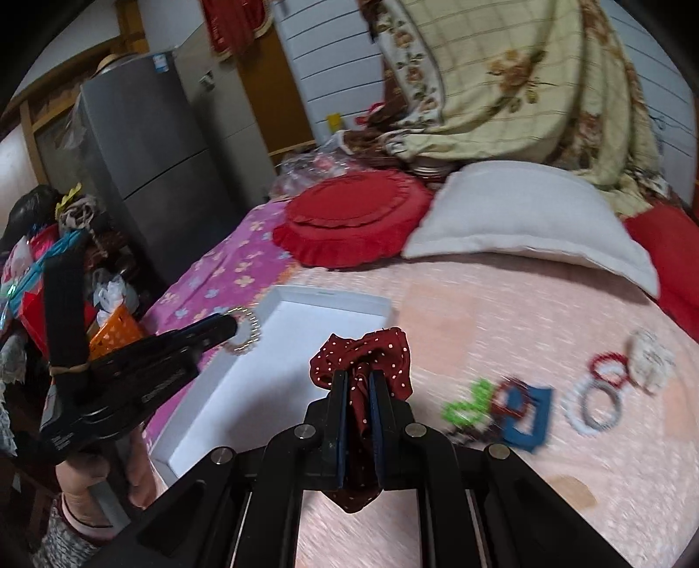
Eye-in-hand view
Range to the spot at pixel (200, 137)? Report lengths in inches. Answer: 41.1
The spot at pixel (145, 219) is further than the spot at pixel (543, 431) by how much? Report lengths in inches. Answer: 29.1
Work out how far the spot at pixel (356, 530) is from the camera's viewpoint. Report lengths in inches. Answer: 7.2
